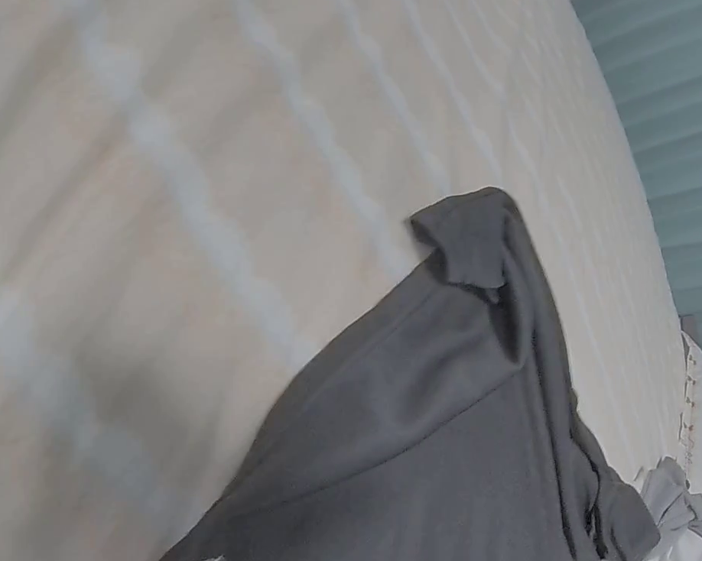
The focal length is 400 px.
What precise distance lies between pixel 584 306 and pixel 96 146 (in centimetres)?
43.4

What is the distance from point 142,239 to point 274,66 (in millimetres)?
106

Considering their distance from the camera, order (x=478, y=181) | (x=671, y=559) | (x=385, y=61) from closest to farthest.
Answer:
(x=385, y=61), (x=478, y=181), (x=671, y=559)

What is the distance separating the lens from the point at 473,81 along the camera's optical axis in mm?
316

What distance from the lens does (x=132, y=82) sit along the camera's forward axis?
0.139 meters

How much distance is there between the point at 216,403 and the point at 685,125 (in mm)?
1601

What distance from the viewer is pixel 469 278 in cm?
21.1

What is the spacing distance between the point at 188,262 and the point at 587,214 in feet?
1.626

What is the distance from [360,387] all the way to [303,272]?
0.175ft

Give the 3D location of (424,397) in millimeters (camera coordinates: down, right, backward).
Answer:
(52, 33, -172)

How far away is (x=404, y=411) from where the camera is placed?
161 mm

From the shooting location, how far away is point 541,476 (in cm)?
25.0

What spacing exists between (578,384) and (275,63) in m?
0.362

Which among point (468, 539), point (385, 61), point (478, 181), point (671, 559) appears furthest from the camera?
point (671, 559)

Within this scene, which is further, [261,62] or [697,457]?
[697,457]

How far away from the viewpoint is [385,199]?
0.693 feet

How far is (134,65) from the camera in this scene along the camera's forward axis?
14.0cm

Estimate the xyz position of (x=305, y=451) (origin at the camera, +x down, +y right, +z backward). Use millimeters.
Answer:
(60, -18, -134)

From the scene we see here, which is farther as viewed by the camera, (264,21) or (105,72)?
(264,21)

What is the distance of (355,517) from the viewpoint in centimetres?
15.0

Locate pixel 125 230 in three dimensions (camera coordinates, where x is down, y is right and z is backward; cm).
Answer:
(-1.9, -7.5, -12.7)

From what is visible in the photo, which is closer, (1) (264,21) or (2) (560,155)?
(1) (264,21)

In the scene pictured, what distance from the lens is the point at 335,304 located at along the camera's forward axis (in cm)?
17.5
